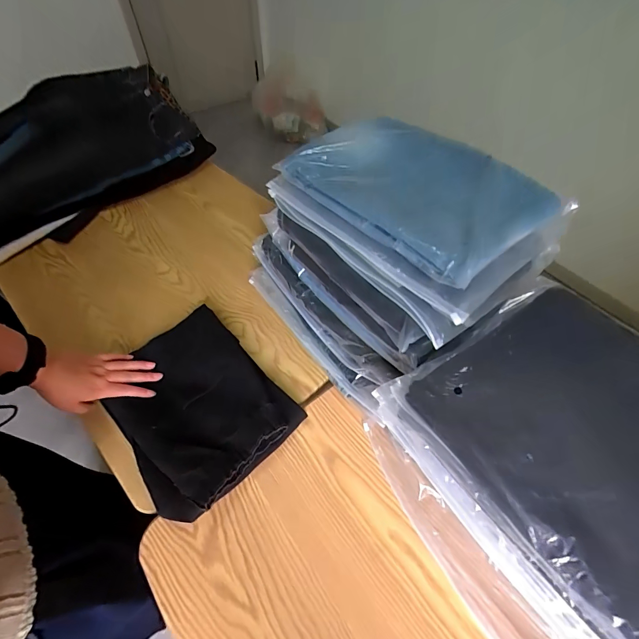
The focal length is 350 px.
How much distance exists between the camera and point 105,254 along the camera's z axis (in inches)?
30.18

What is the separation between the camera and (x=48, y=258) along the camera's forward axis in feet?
2.524

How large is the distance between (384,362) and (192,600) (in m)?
0.378

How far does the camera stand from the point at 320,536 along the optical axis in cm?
46.0

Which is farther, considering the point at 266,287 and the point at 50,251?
the point at 50,251

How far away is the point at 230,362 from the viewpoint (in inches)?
22.33

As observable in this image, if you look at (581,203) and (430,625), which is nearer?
(430,625)

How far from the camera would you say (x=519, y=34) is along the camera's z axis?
275 millimetres

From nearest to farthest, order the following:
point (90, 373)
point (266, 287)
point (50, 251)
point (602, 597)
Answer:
1. point (602, 597)
2. point (90, 373)
3. point (266, 287)
4. point (50, 251)

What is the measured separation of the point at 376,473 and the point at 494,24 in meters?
0.513

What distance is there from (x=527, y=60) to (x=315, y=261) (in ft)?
1.014

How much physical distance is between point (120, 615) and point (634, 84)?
3.491ft

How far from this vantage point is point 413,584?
17.12 inches

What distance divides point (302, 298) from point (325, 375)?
0.457ft

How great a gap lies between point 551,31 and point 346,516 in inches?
22.66

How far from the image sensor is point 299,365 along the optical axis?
24.37 inches

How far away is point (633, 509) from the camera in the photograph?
0.283 m

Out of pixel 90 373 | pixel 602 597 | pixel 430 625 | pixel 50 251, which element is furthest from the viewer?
pixel 50 251

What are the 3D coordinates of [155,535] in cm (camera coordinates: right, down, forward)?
(-21.6, 28.6, 45.7)

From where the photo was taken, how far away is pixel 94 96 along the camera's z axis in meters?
0.943

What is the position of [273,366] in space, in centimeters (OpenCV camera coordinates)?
(-8.2, 8.4, 61.9)

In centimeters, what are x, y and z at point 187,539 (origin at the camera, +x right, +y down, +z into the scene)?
(-17.3, 29.0, 45.6)
